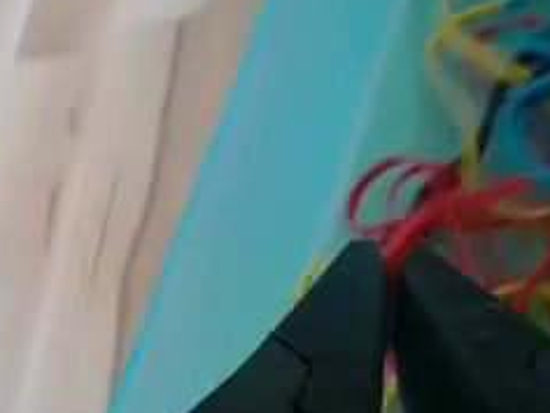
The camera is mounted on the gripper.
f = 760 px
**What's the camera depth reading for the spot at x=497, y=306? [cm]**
Approximately 8.2 centimetres

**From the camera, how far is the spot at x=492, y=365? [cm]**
Approximately 6.9 centimetres

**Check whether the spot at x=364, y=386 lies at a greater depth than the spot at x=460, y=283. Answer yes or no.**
No

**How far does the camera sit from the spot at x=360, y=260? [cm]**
Approximately 9.8 centimetres

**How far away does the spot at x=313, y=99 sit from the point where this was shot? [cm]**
Approximately 21.9 centimetres

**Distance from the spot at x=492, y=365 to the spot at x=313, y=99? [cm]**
Approximately 15.7 centimetres

